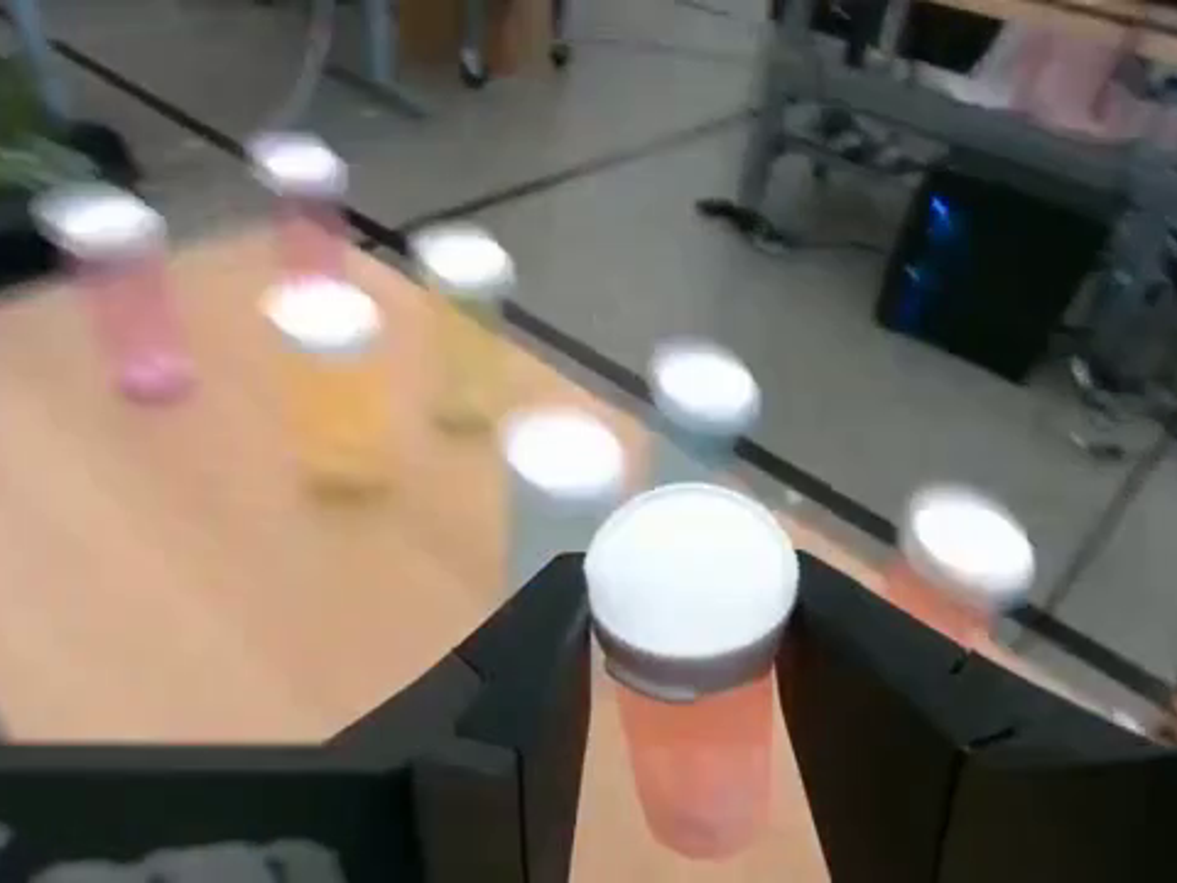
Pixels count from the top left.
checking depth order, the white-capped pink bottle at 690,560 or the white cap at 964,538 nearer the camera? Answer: the white-capped pink bottle
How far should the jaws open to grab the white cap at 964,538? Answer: 0.031 metres
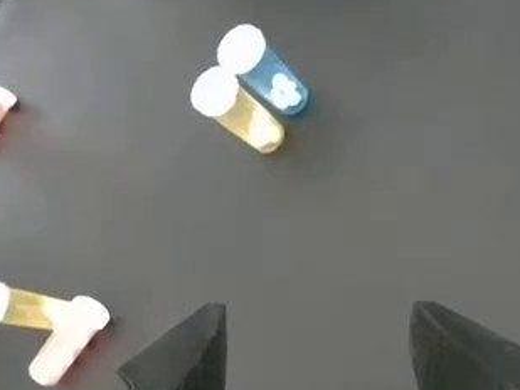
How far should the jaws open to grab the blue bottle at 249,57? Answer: 0.023 metres
